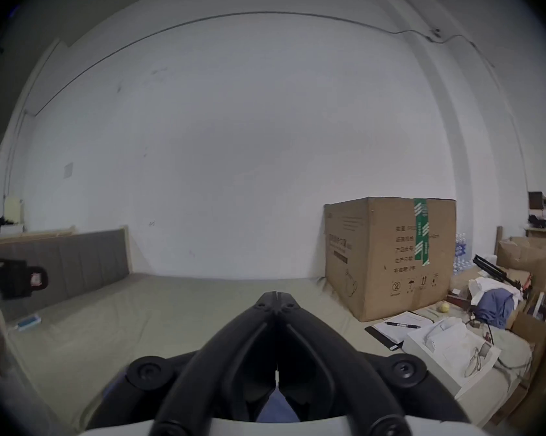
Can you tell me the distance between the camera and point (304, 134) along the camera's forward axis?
121.3cm

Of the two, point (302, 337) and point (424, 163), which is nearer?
point (302, 337)

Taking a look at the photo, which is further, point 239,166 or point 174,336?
point 239,166

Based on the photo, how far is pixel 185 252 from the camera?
47.87 inches

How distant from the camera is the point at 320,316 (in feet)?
2.284

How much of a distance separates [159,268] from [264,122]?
4.405ft

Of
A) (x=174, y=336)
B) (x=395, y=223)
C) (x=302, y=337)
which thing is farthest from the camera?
(x=395, y=223)

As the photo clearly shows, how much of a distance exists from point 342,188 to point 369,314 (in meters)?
0.854

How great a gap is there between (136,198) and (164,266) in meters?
0.577

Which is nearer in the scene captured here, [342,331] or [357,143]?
[342,331]

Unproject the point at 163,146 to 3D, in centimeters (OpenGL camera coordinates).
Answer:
(-84.9, 54.7, -119.9)

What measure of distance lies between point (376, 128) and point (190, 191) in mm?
1509

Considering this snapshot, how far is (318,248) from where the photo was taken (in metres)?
1.227

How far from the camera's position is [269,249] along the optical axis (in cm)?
122.3

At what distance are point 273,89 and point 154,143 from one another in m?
1.025

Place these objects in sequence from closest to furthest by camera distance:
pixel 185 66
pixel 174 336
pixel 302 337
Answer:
pixel 302 337
pixel 174 336
pixel 185 66

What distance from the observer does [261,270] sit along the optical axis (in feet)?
4.012

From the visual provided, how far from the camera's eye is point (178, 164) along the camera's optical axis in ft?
3.949

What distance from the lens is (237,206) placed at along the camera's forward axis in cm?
121.6

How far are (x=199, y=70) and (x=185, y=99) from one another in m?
0.324

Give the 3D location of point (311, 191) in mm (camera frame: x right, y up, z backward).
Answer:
(258, 180, -1220)

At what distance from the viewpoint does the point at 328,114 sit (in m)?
1.213

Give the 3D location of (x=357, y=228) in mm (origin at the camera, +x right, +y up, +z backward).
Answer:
(347, -43, -706)
